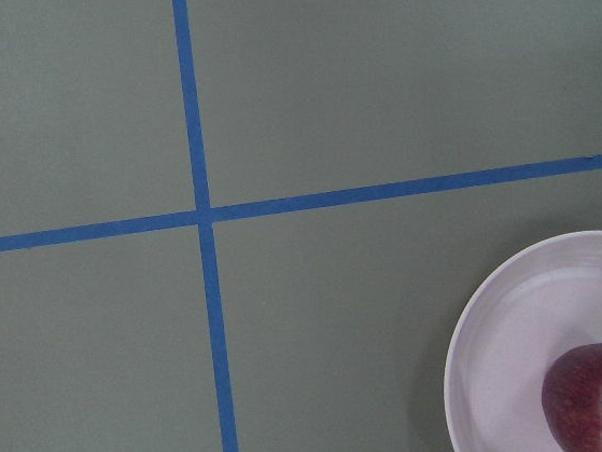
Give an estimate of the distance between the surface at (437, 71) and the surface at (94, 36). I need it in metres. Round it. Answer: Approximately 0.25 m
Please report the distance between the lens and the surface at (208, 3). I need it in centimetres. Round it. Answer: Approximately 36 cm
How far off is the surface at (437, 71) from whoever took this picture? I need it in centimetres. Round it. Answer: Approximately 35 cm
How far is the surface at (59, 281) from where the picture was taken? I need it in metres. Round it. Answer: Approximately 0.35 m
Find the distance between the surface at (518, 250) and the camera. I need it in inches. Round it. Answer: Approximately 13 in
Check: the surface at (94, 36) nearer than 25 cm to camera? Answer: No
